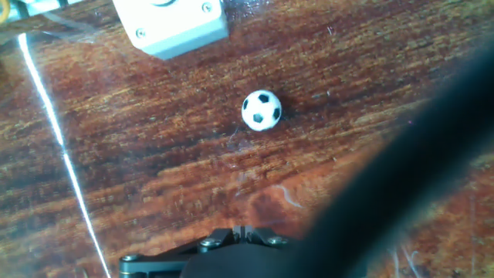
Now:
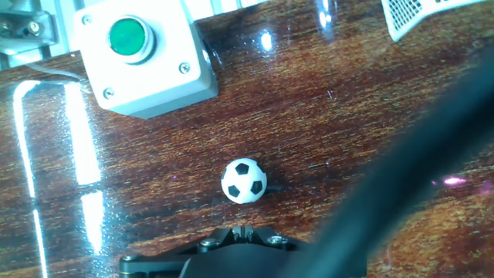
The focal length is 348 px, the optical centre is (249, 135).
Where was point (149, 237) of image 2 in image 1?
[176, 164]
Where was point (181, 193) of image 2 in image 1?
[201, 125]
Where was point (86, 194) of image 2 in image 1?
[116, 130]
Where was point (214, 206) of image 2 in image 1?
[231, 135]
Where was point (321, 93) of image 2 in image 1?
[322, 30]
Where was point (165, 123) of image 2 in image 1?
[182, 63]
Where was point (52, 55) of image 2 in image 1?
[70, 2]
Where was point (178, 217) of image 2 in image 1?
[200, 146]
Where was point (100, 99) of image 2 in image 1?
[134, 38]
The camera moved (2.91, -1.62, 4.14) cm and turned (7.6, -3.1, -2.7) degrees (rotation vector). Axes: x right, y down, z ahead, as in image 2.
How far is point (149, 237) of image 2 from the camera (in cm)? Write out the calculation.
Same point in image 1: (176, 164)
Lens distortion: small
Without the rotation = (176, 164) rotated by (-7.6, 3.1, 2.7) degrees = (192, 208)
Parallax in x = 192 − 149 = 43 px
Pixels from centre = 192 − 249 = -57 px
Depth = (focal length × move right − pixels from centre × move ahead) / parallax = (348 × 2.91 − (-57) × 4.14) / 43 = (1012.68 − (-235.98)) / 43 = 1248.66 / 43 = 29.0 cm
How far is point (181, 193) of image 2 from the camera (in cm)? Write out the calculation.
Same point in image 1: (201, 125)
Lens distortion: small
Without the rotation = (201, 125) rotated by (-7.6, 3.1, 2.7) degrees = (219, 169)
Parallax in x = 219 − 181 = 38 px
Pixels from centre = 219 − 249 = -30 px
Depth = (focal length × move right − pixels from centre × move ahead) / parallax = (348 × 2.91 − (-30) × 4.14) / 38 = (1012.68 − (-124.2)) / 38 = 1136.88 / 38 = 29.9 cm
